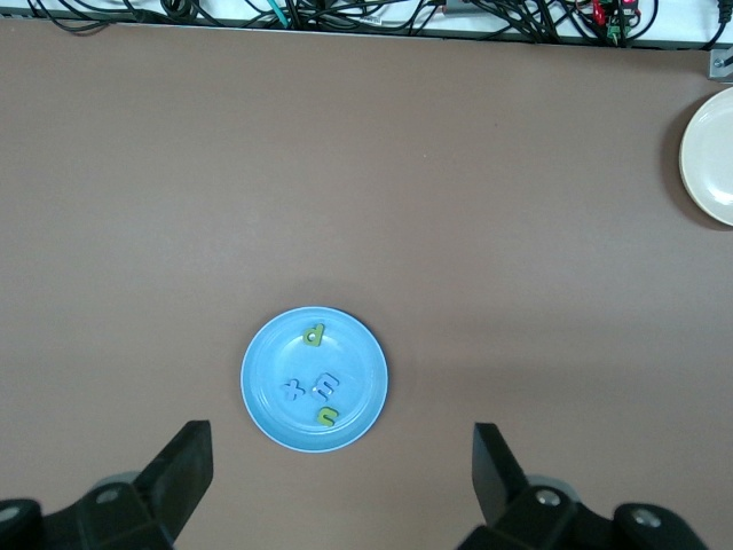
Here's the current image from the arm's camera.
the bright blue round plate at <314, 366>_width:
20.0 centimetres
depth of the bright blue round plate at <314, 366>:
62.3 centimetres
